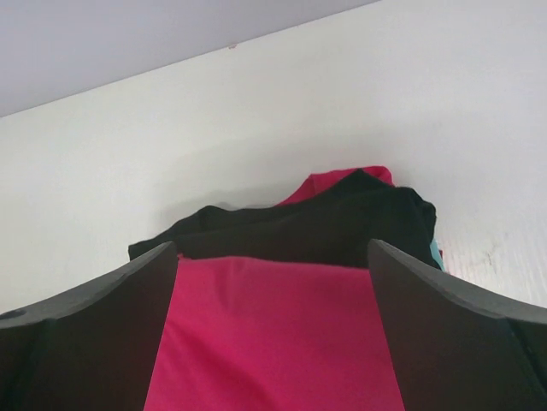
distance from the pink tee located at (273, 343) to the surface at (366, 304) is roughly 7 cm
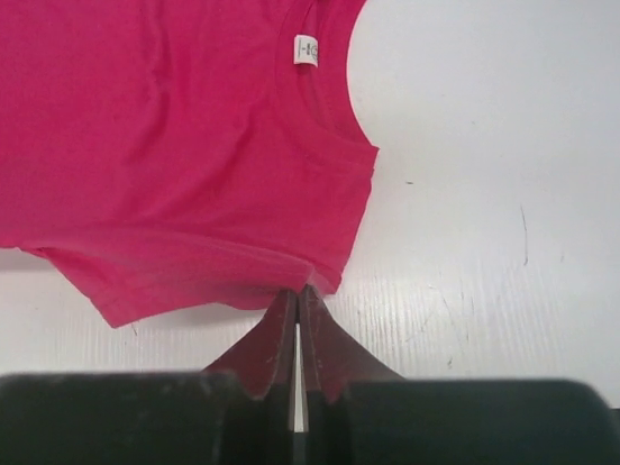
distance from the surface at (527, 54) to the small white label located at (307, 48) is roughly 19 cm
